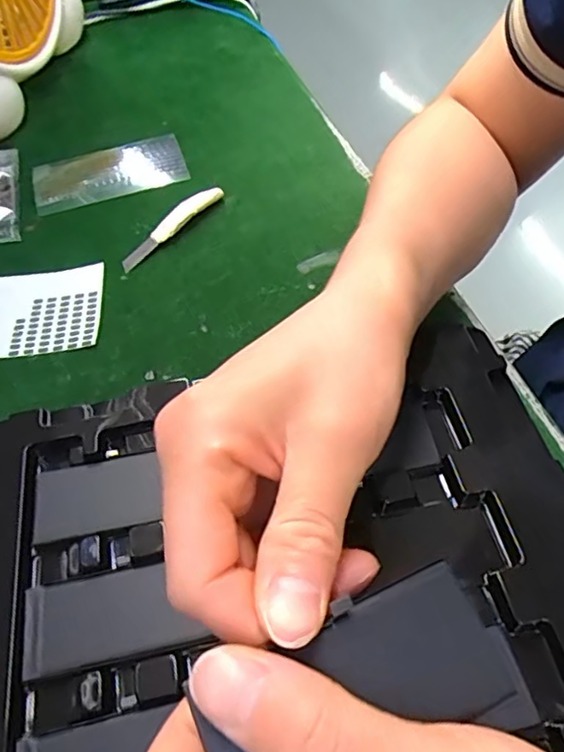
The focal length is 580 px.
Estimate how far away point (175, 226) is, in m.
0.37
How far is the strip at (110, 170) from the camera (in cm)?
43.0
